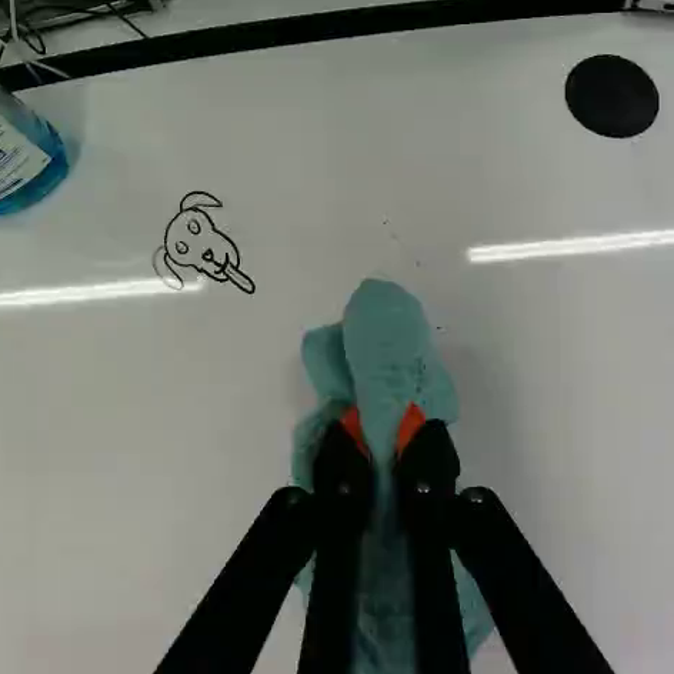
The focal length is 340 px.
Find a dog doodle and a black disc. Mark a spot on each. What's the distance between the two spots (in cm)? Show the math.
Dog doodle: pixel (202, 252), depth ~ 30.5 cm
Black disc: pixel (613, 96), depth ~ 31.8 cm
Offset across the image ~ 41.1 cm
Depth offset = 31.8 - 30.5 = 1.3 cm
Distance = sqrt(offset across the image**2 + depth offset**2) = sqrt(41.1**2 + 1.3**2) = 41.1 cm
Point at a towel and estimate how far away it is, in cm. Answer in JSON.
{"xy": [390, 346], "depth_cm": 16.6}
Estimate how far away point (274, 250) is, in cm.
30.4
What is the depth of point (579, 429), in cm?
28.3
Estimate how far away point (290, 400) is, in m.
0.287
